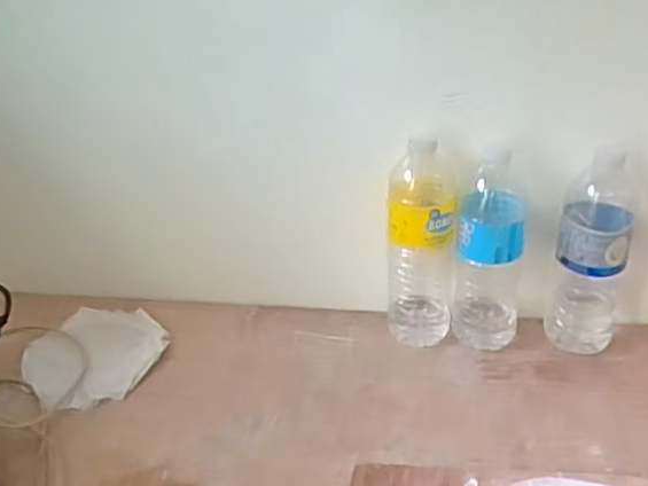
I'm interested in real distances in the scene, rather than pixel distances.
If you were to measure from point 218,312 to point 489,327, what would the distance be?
344 mm

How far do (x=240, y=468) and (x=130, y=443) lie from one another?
124 millimetres

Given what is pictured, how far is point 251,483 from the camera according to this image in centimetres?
69.5

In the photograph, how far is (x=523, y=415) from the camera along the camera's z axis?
0.752m

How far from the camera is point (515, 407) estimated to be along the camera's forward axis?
76.1 centimetres

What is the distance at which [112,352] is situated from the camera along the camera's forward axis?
0.849 meters

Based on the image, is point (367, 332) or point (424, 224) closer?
point (424, 224)

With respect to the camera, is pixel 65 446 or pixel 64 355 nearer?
pixel 65 446

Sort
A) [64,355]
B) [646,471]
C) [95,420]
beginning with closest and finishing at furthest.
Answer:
[646,471]
[95,420]
[64,355]

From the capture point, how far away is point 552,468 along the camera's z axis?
2.277 ft

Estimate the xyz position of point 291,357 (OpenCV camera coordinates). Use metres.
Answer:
(-0.038, 0.135, 0.851)

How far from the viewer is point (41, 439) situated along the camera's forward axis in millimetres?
746

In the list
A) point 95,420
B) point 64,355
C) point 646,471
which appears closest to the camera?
point 646,471

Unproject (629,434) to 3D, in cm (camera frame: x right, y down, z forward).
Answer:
(31.1, 19.6, 72.6)

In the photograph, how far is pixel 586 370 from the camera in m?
0.811

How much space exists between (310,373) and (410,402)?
0.403 ft

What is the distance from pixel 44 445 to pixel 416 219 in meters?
0.455

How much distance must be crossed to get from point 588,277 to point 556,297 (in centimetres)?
5.4

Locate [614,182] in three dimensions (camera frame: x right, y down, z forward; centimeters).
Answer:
(31.0, -6.4, 76.3)

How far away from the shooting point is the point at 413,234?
0.782m

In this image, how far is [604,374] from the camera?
2.638 ft

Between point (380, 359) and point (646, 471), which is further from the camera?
point (380, 359)

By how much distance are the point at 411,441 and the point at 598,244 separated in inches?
11.27
